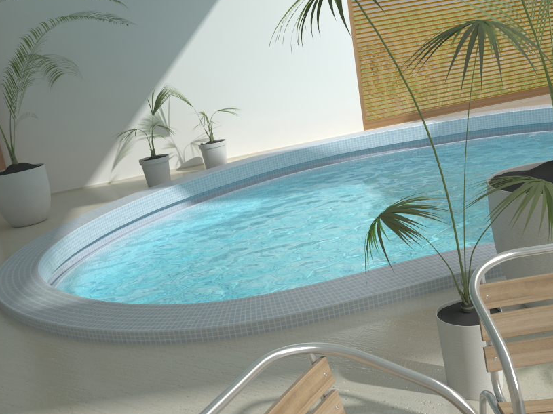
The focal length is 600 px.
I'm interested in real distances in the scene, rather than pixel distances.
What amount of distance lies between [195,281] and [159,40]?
496cm

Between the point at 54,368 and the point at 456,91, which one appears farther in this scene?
the point at 456,91

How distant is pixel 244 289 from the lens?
456cm

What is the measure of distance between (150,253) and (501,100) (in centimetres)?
693

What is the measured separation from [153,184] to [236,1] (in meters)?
3.00

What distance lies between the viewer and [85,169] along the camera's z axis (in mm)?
8872

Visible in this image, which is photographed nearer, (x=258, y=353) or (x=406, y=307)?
(x=258, y=353)

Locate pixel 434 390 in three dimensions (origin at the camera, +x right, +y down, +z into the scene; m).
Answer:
(0.36, 0.42, 1.36)

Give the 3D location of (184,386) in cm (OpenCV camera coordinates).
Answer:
(-43, 84, 278)

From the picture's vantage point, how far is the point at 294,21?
29.7 ft

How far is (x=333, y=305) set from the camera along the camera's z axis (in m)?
3.21

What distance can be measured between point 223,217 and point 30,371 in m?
3.82

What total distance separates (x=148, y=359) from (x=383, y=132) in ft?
21.1

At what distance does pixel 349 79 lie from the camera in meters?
9.41

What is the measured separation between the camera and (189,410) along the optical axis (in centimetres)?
258

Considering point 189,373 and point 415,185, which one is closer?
point 189,373

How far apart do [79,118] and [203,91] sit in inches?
72.9

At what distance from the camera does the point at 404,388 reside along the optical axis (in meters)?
2.48

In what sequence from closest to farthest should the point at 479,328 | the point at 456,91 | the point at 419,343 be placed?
the point at 479,328
the point at 419,343
the point at 456,91

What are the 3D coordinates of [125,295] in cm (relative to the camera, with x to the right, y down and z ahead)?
(-123, 72, 487)

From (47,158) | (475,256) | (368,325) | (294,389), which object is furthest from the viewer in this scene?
(47,158)

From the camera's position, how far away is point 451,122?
882cm

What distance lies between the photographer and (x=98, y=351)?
10.9 feet
